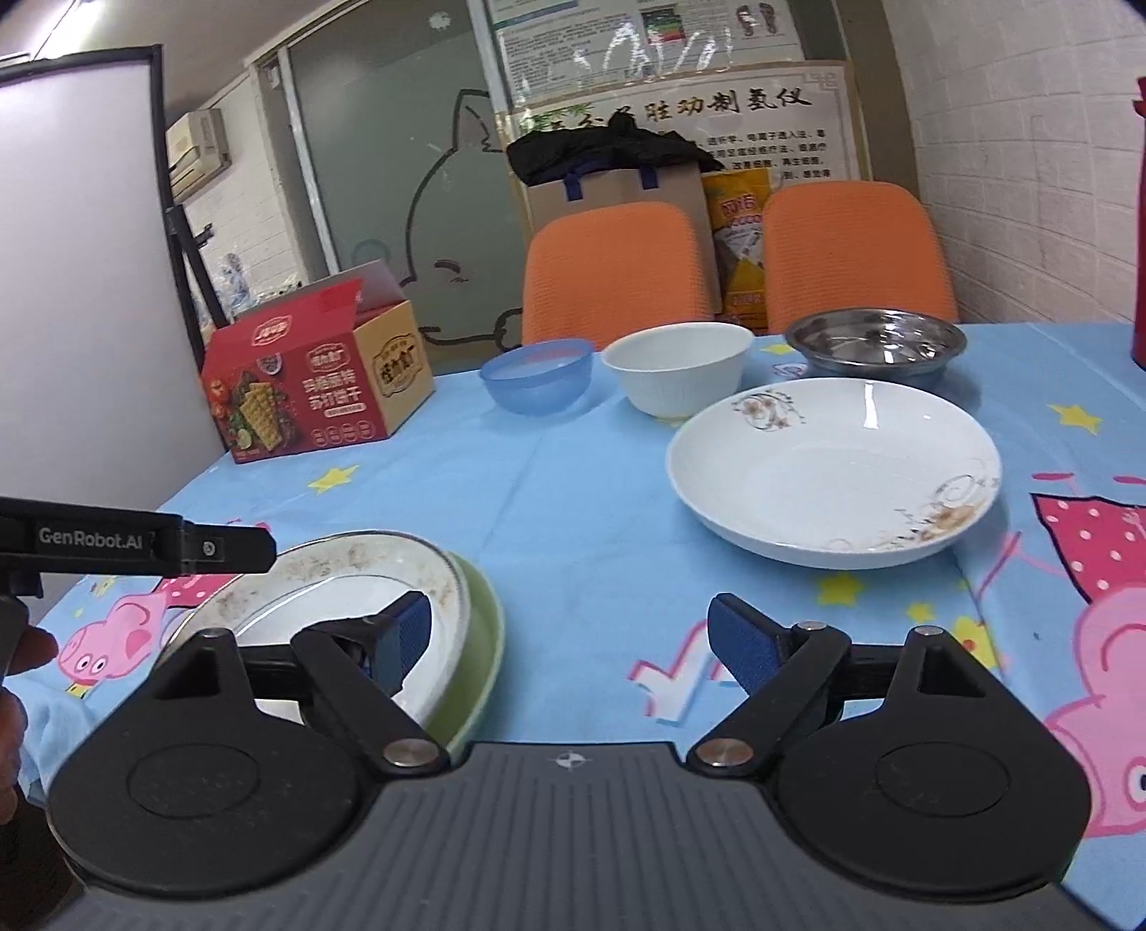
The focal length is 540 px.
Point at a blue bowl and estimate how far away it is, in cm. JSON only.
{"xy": [538, 379], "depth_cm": 40.1}
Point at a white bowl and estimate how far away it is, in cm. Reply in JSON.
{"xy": [821, 473], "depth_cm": 27.7}
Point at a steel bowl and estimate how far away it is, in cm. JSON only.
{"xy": [909, 347], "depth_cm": 34.5}
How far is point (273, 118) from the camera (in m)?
1.347
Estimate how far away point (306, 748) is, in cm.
5.2
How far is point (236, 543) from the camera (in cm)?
14.3
